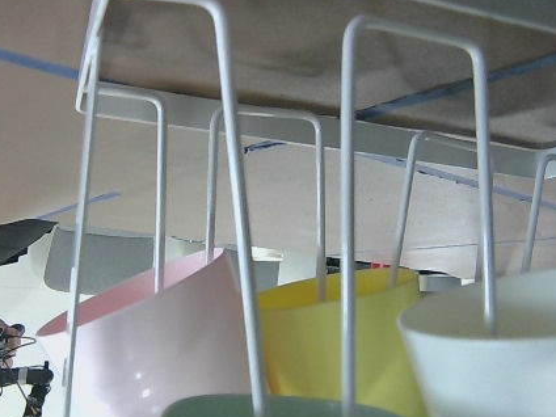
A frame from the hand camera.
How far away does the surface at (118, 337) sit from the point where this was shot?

around 19.0 centimetres

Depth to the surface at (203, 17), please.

around 18.5 centimetres

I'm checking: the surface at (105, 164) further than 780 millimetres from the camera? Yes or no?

no

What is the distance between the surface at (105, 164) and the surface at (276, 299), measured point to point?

around 16.2 centimetres

